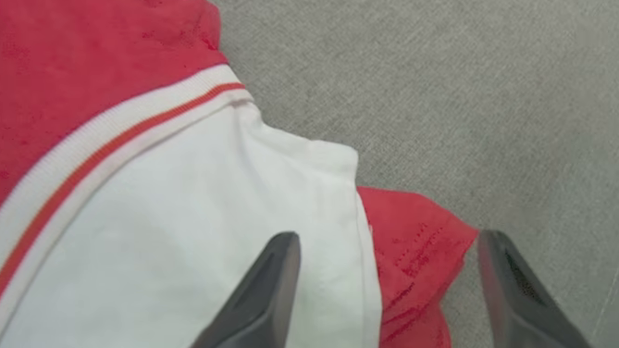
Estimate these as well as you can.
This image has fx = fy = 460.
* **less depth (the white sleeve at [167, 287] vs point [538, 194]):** the white sleeve at [167, 287]
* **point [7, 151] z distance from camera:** 0.17 metres
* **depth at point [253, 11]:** 0.25 metres
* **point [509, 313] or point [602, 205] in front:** point [509, 313]
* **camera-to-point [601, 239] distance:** 0.22 metres
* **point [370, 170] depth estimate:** 0.21 metres
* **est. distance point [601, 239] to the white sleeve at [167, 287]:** 0.21 metres
